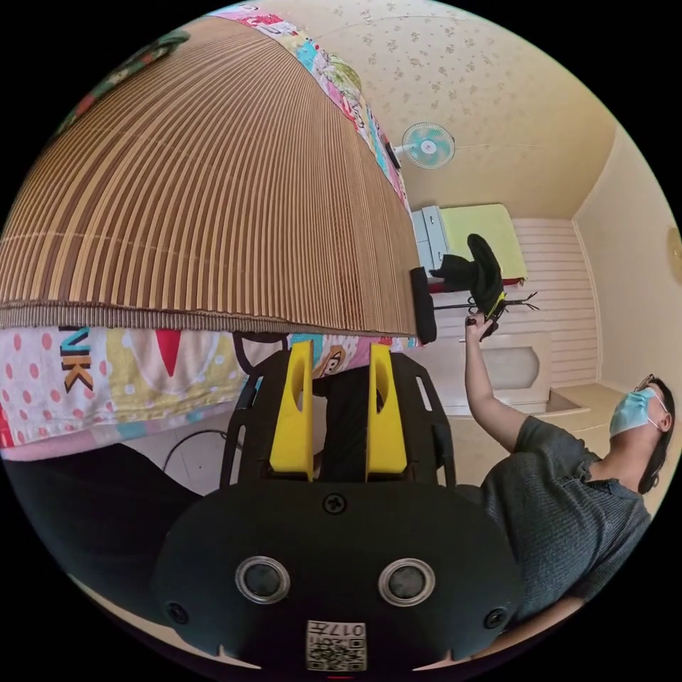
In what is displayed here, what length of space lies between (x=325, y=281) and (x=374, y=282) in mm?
205

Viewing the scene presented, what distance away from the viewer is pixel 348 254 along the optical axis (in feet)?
1.127

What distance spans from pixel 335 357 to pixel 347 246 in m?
0.204

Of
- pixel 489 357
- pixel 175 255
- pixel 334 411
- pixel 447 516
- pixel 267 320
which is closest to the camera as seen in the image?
pixel 447 516

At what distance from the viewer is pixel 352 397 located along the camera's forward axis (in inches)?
21.06

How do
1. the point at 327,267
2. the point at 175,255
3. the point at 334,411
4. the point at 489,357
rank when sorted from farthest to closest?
the point at 489,357 → the point at 334,411 → the point at 327,267 → the point at 175,255

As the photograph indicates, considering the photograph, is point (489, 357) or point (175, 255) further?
point (489, 357)

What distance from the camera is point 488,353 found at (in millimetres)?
2039

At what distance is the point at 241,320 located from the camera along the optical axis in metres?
0.151

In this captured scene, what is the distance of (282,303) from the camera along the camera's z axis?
19.6 centimetres

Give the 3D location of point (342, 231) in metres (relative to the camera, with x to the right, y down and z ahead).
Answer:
(-0.002, -0.214, 0.329)

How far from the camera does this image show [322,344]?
0.275 meters

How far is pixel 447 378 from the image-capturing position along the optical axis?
2313mm

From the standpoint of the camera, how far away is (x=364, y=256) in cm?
40.9

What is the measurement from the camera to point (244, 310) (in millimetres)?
154

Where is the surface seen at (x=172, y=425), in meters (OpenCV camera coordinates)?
(-0.159, 0.070, 0.136)

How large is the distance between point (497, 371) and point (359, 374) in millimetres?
2328

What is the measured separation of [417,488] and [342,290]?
12.04 inches

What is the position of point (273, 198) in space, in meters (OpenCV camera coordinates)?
(-0.080, -0.170, 0.179)

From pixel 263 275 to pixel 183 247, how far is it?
0.079 m

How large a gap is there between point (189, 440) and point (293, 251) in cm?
77.5
